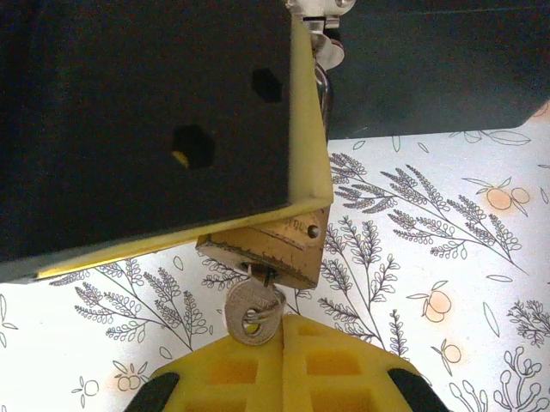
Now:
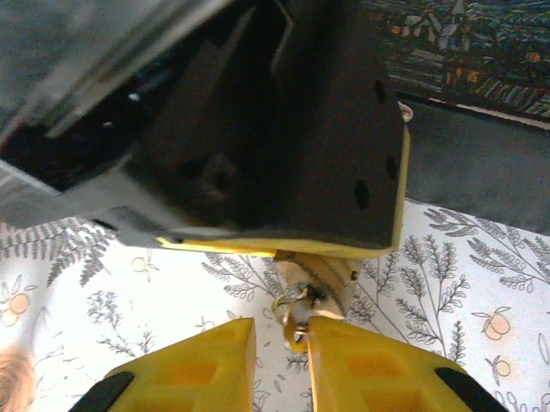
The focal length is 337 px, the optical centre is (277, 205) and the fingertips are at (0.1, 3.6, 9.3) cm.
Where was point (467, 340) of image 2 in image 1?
[408, 330]
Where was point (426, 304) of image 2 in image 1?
[354, 298]
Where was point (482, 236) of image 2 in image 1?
[403, 206]
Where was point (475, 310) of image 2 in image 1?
[410, 292]
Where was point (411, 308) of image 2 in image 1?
[337, 307]
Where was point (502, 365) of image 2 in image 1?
[450, 349]
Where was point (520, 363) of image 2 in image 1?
[469, 342]
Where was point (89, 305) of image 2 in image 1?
out of view
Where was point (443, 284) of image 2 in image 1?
[369, 270]
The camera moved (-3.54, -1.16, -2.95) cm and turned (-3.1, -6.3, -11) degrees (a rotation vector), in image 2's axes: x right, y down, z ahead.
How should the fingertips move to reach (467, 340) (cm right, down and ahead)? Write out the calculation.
Match in image 1: (408, 330)
Lens distortion: small
With the camera's turn undone = (408, 330) rotated by (3.1, 6.3, 11) degrees = (423, 342)
Disparity in x = 423 − 467 = -44 px
Pixels from centre = 423 − 277 = 146 px
Depth = (focal length × move right − pixels from centre × move ahead) / disparity = (337 × (-3.54) − 146 × (-2.95)) / (-44) = (-1192.98 − (-430.7)) / (-44) = -762.28 / (-44) = 17.3 cm
Right of the camera ≈ 10.0 cm
Down from the camera ≈ 7.0 cm
From the fingertips = (right, down, depth) − fingertips = (10.0, 7.0, 17.3) − (0.1, 3.6, 9.3) = (9.9, 3.4, 8.0) cm
Between the fingers? no
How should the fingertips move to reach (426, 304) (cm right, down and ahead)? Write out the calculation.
Match in image 1: (354, 298)
Lens distortion: small
With the camera's turn undone = (354, 298) rotated by (3.1, 6.3, 11) degrees = (374, 298)
Disparity in x = 374 − 426 = -52 px
Pixels from centre = 374 − 277 = 97 px
Depth = (focal length × move right − pixels from centre × move ahead) / disparity = (337 × (-3.54) − 97 × (-2.95)) / (-52) = (-1192.98 − (-286.15)) / (-52) = -906.83 / (-52) = 17.4 cm
Right of the camera = (x − centre x) × depth / focal length = (426 − 277) × 17.4 / 337 = 7.7 cm
Down from the camera = (y − centre y) × depth / focal length = (304 − 205) × 17.4 / 337 = 5.1 cm
From the fingertips = (right, down, depth) − fingertips = (7.7, 5.1, 17.4) − (0.1, 3.6, 9.3) = (7.6, 1.5, 8.1) cm
Between the fingers? no
